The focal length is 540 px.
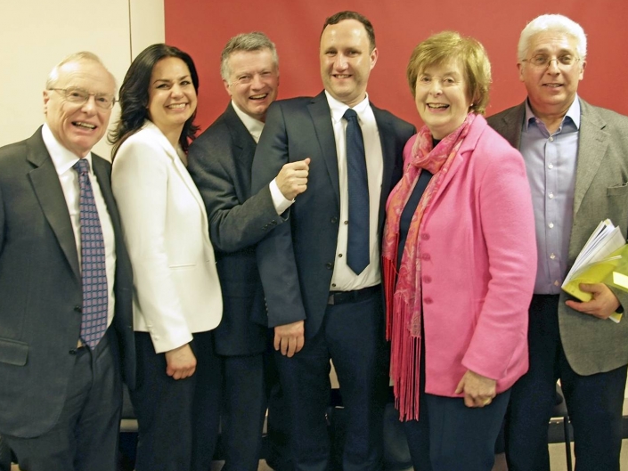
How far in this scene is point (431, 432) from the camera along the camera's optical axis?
5.52 feet

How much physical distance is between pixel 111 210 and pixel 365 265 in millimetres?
862

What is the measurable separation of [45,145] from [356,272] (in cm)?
106

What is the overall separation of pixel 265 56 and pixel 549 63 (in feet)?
3.40

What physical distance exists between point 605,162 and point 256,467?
5.52ft

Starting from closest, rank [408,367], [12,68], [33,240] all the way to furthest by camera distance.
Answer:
[33,240] → [408,367] → [12,68]

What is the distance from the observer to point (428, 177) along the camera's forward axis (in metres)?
1.72

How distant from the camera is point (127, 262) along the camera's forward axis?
1697 mm

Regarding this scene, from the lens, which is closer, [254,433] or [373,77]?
[254,433]

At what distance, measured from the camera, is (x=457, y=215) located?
1583mm

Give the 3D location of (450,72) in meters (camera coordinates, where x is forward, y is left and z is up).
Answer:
(1.66, -0.42, 0.50)

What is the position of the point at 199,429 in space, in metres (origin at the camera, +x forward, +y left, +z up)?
(2.02, 0.43, -0.73)

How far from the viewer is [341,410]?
249cm

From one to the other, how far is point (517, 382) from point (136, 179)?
1514mm

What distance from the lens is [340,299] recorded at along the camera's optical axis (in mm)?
1929

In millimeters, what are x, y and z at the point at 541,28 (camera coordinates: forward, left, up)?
(1915, -802, 730)

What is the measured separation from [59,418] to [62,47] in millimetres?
1772

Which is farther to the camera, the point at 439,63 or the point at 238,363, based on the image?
the point at 238,363

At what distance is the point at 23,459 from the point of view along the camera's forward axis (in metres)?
1.55

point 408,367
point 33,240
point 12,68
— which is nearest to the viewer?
point 33,240

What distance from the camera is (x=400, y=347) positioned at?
176 cm

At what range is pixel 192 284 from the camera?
1.82 m

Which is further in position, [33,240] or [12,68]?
[12,68]
